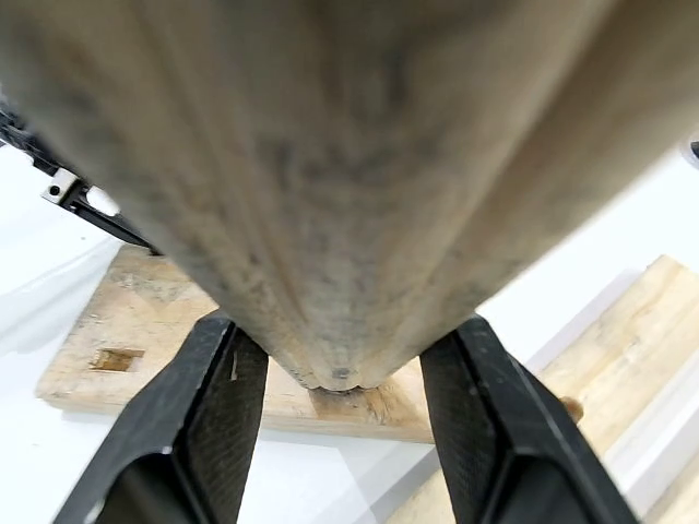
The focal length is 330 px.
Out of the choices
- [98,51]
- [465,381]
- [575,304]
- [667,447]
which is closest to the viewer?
[98,51]

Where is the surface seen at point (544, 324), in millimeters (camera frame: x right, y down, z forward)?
(104, 22, 174)

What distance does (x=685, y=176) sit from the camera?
7.84 inches

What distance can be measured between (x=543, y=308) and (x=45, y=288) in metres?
0.375

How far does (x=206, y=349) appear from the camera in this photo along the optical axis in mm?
65

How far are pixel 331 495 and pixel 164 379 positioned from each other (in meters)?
0.124

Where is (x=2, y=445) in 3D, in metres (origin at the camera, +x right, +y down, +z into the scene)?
(-0.218, 0.103, 0.204)

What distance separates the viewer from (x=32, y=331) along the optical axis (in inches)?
10.09

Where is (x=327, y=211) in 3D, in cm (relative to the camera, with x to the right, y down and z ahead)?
(-0.3, -1.0, 4.7)

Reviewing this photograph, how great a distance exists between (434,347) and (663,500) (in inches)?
5.52

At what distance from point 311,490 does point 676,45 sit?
178 millimetres

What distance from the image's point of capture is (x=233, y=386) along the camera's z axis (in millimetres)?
67

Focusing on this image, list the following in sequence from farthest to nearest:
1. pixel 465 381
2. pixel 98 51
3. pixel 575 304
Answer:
pixel 575 304 > pixel 465 381 > pixel 98 51

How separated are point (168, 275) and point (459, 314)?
0.221 meters

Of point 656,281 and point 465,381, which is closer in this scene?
point 465,381

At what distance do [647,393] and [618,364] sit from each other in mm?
16

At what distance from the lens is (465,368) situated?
6.3cm

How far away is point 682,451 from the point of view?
0.135 metres

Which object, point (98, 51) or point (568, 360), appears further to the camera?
point (568, 360)

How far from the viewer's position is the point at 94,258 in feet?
0.932

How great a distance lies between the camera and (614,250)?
18.6cm

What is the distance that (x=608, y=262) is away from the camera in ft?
0.602
